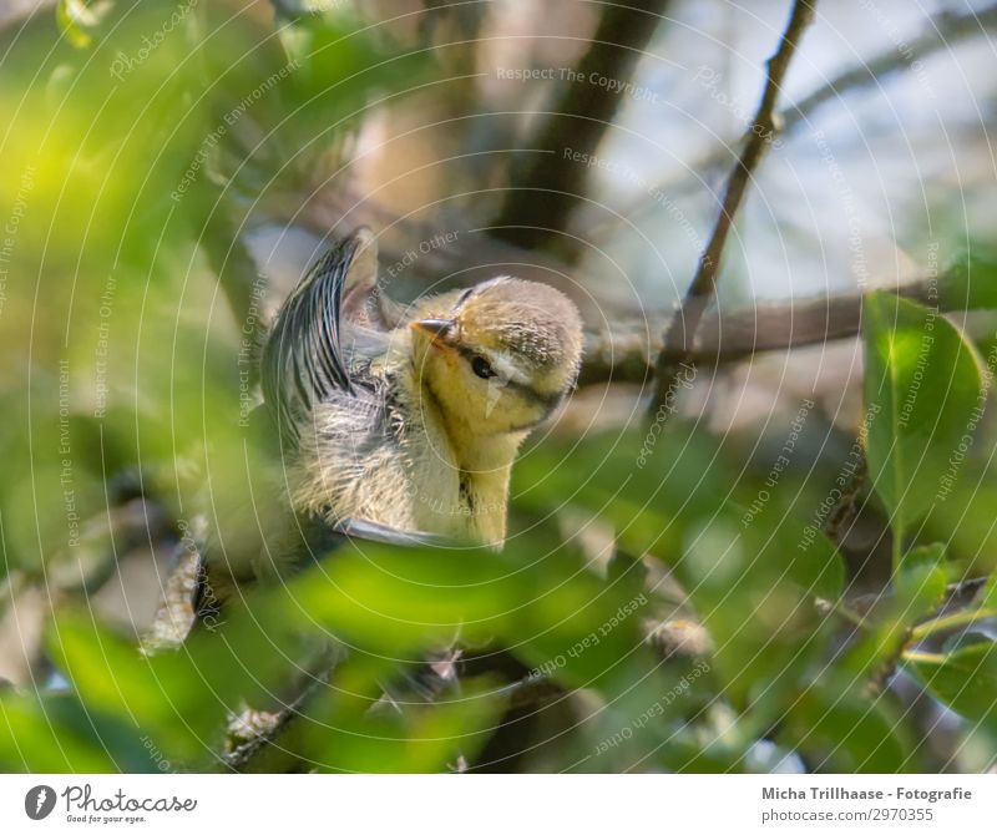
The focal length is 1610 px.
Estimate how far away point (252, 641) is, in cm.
24.5
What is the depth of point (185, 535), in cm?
25.4
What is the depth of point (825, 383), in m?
0.278
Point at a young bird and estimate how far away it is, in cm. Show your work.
Location: (411, 396)
Endpoints: (274, 419), (576, 367)
Span in the image = √((576 - 274)² + (419 - 367)²) = 306 px
Actual span ≈ 4.9 cm
Depth = focal length · actual span / span in the image = 1610 · 4.9 / 306 = 25.8 cm
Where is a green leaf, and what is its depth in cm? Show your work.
Location: (915, 401)
Endpoints: (900, 536), (912, 302)
Span in the image = √((912 - 900)² + (536 - 302)²) = 234 px
Actual span ≈ 3.7 cm
Depth = focal length · actual span / span in the image = 1610 · 3.7 / 234 = 25.5 cm
